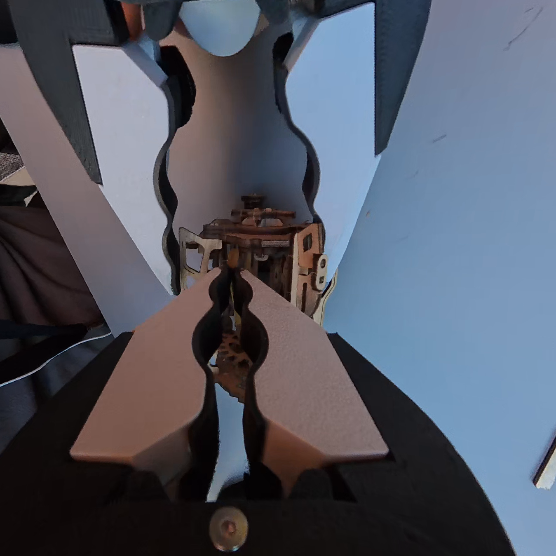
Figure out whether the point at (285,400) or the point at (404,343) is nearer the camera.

the point at (285,400)

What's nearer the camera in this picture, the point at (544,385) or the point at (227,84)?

the point at (227,84)

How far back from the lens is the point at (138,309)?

229 mm

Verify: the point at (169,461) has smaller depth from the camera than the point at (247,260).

yep

